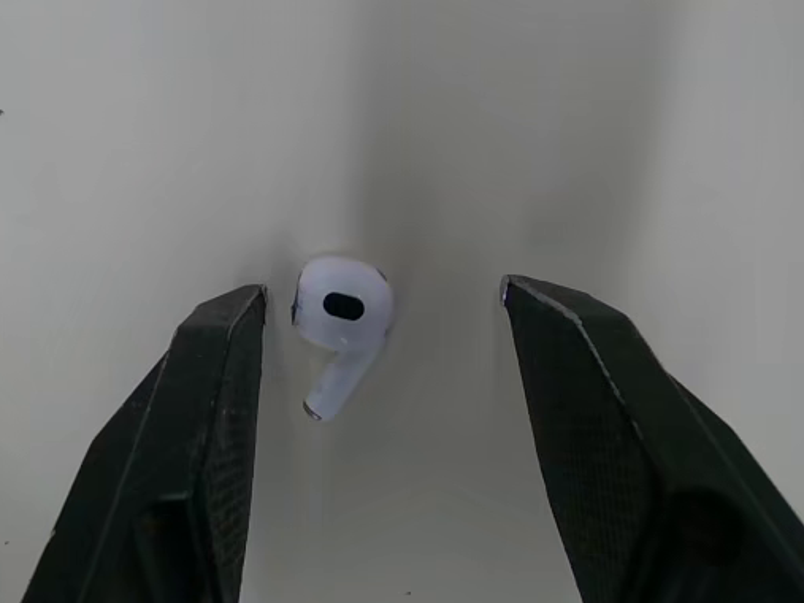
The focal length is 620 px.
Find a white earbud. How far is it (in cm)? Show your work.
Pixel: (343, 308)
Edges: (298, 331), (379, 349)
Size in pixels = √((379 - 298)² + (349 - 331)²) = 83 px
True size ≈ 1.4 cm
Depth = focal length · true size / size in pixels = 620 · 1.4 / 83 = 10.5 cm
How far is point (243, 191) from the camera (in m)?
0.10
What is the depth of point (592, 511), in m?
0.07
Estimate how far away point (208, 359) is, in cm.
7.6
